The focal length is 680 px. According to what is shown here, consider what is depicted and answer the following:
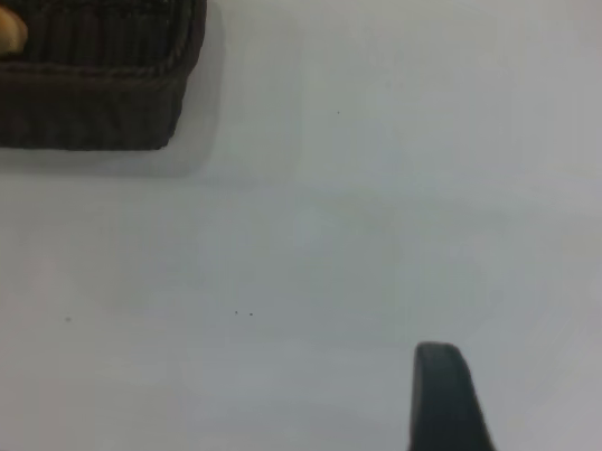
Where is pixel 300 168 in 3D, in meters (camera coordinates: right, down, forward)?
(0.000, -0.044, 0.521)

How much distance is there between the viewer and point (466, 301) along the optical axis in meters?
0.47

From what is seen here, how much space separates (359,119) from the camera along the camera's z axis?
0.55 metres

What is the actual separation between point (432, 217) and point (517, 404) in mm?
144

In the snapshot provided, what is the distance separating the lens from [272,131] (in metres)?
0.54

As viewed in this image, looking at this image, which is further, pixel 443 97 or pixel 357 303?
pixel 443 97

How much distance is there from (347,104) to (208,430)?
0.28 meters

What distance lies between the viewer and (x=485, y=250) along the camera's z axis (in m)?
0.49

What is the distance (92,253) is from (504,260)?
291 mm

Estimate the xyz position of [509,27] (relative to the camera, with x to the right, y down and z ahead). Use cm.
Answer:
(18.8, -17.9, 61.8)

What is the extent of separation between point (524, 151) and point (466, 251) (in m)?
0.11

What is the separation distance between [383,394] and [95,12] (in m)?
0.39

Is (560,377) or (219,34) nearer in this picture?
(560,377)

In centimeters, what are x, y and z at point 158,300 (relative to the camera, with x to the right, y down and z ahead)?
(-9.5, 5.0, 45.7)

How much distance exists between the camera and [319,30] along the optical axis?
1.965 ft

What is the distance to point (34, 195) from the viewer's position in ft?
1.61

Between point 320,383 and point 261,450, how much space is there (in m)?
0.06

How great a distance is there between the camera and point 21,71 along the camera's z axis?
423mm

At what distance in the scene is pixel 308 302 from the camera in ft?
1.52

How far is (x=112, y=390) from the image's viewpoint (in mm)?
424
